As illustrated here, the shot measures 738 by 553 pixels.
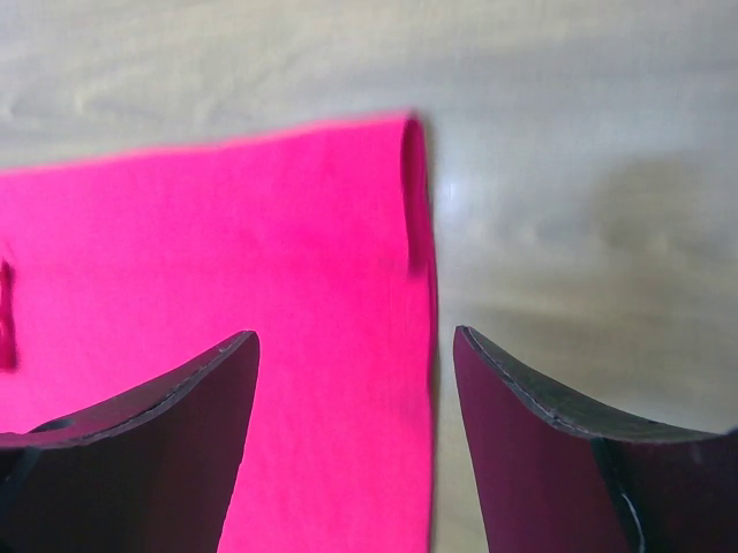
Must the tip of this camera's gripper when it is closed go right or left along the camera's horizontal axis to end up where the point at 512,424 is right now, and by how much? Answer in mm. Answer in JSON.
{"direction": "right", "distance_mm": 33}

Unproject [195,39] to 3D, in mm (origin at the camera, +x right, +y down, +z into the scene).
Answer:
(-107, -147, 276)

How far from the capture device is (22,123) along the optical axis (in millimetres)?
380

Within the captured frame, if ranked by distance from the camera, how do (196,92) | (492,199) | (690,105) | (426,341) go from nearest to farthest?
(690,105)
(492,199)
(426,341)
(196,92)

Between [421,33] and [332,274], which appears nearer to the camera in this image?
[421,33]

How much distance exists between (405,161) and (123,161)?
0.220 m

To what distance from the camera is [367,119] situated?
0.749 ft

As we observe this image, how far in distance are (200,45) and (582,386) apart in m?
0.284

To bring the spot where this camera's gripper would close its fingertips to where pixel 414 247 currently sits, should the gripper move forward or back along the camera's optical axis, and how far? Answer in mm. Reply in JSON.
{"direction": "forward", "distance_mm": 75}

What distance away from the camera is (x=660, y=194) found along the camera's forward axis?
0.573 ft

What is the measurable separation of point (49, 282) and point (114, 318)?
0.306 feet

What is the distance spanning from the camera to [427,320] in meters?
0.226

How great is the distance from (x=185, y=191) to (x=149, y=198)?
0.121 feet

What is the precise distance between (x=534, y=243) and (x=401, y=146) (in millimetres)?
77

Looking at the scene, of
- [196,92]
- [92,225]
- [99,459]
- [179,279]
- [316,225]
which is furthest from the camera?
[92,225]

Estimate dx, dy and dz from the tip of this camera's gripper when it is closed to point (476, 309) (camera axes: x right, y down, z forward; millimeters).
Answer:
(55, -5, 66)

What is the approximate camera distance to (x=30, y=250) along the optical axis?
0.397m

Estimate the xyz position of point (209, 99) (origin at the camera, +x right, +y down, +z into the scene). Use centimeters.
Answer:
(-9.9, -11.0, 27.7)

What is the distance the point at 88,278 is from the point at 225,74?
207 millimetres

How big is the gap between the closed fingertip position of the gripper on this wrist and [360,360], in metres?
0.103

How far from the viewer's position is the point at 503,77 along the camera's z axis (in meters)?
0.195

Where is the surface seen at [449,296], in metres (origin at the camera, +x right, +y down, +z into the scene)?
(0.038, 0.008, 0.221)

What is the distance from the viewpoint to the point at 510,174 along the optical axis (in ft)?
0.656

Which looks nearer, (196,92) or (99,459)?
(99,459)

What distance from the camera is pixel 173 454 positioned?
3.38 inches

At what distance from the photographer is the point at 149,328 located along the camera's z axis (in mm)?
332

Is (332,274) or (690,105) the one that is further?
(332,274)
